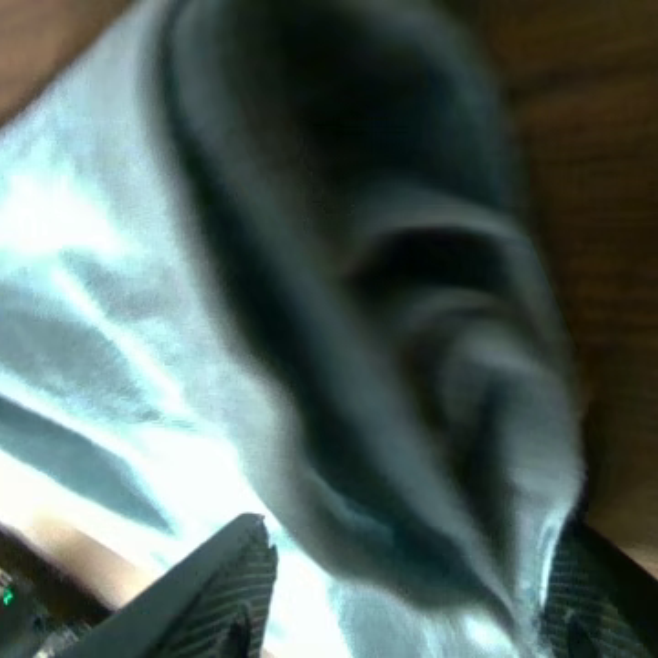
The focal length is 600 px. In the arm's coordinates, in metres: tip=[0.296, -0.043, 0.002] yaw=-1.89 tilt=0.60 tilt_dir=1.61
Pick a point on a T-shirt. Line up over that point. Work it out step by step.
T-shirt: at (200, 309)
Spot straight below the gripper: (421, 525)
Offset right in the picture ≈ -0.045 m
Offset up in the picture ≈ 0.026 m
Picture right, in the arm's axes = (cos(yaw), sin(yaw)) = (cos(-1.89), sin(-1.89)) = (-0.314, -0.949)
Picture up, in the arm's axes = (-sin(yaw), cos(yaw)) = (0.949, -0.314)
Move = offset right · picture right + offset up · picture up = -0.045 · (-0.314, -0.949) + 0.026 · (0.949, -0.314) = (0.039, 0.035) m
New position = tip + move = (0.296, -0.043) + (0.039, 0.035) = (0.335, -0.008) m
Length of the move = √(0.039² + 0.035²) = 0.052 m
Lined up before the move (within 0.02 m)? 0.052 ≥ 0.02, so no
